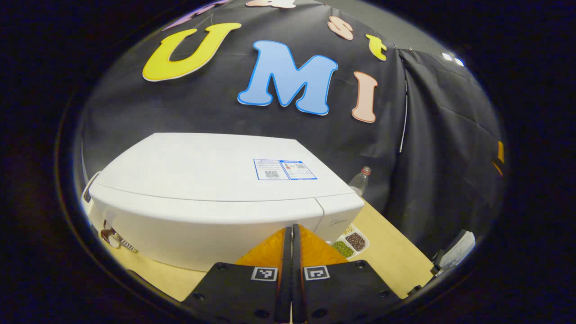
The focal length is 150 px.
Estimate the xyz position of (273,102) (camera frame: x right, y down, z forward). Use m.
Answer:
(-0.052, -0.240, 0.446)

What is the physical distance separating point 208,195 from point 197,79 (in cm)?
42.3

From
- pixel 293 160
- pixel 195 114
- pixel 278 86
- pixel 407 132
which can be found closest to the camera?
pixel 293 160

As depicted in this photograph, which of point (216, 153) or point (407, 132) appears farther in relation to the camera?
point (407, 132)

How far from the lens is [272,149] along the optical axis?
0.934 ft

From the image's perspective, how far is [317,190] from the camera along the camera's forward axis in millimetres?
183

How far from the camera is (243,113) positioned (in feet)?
1.383

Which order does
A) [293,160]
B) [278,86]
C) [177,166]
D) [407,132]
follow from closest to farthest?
[177,166] → [293,160] → [278,86] → [407,132]

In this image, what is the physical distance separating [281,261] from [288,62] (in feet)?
1.877

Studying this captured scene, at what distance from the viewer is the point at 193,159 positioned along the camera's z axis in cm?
18.5

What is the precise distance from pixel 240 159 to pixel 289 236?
150 millimetres

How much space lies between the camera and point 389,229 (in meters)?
0.429

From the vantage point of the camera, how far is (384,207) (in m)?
0.821

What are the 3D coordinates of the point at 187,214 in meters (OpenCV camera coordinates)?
(-0.093, 0.052, 0.101)

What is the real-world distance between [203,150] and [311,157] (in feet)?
0.676

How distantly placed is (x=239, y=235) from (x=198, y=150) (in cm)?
17.7

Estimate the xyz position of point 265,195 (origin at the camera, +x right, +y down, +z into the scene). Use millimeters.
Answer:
(-26, 38, 154)

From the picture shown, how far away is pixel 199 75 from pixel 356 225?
30.94 inches

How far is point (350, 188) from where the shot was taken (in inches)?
7.93

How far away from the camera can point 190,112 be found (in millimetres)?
337

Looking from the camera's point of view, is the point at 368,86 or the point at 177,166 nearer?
the point at 177,166

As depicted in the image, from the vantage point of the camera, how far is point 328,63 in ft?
1.382

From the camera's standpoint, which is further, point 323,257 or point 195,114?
point 195,114
